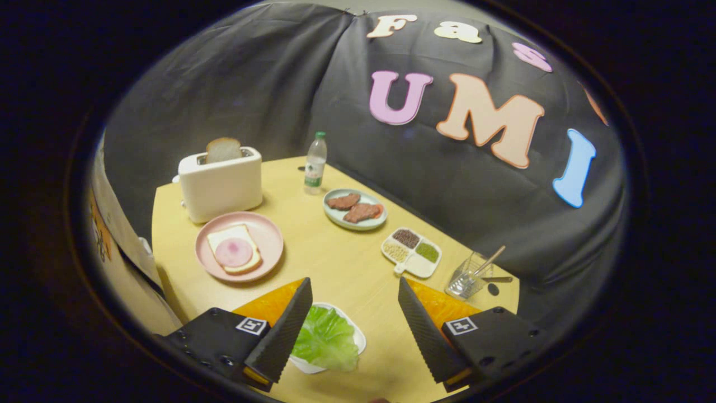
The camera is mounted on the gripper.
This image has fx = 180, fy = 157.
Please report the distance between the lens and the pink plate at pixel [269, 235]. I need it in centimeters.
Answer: 39.6 cm
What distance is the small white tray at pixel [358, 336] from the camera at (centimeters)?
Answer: 24.5 cm
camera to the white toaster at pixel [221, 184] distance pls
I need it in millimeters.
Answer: 325 mm
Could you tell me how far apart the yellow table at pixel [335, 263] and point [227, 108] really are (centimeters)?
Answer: 90.4 cm
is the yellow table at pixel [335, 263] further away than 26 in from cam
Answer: no
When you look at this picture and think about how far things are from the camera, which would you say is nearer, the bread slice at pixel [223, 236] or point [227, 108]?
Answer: the bread slice at pixel [223, 236]
